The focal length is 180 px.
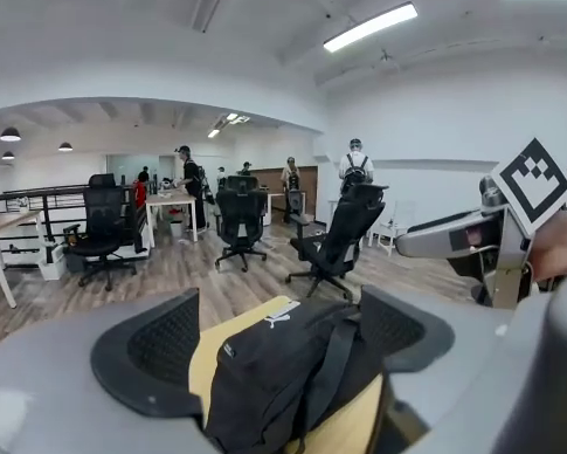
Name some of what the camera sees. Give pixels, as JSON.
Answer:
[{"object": "backpack", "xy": [277, 377]}]

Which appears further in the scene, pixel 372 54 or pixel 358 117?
pixel 358 117

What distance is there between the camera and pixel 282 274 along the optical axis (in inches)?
82.99

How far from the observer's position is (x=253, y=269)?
7.224 ft

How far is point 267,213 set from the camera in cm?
440.4

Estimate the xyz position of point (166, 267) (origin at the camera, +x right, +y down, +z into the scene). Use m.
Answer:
(-1.502, 0.554, 2.042)

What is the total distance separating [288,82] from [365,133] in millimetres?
1873

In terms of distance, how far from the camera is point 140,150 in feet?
15.074

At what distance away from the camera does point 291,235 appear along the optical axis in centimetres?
356.5

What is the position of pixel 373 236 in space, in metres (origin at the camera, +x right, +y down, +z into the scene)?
(1.843, 0.234, 3.407)

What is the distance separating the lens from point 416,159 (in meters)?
2.434

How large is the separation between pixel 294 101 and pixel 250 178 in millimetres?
2464

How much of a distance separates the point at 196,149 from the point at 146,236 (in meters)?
4.229

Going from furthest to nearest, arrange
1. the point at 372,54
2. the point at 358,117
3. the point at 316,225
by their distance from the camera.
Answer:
the point at 316,225, the point at 358,117, the point at 372,54

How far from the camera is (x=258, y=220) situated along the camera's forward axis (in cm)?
206.3

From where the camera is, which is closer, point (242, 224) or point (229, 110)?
point (242, 224)

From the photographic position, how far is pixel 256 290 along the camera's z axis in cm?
177.4

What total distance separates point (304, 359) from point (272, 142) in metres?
6.354
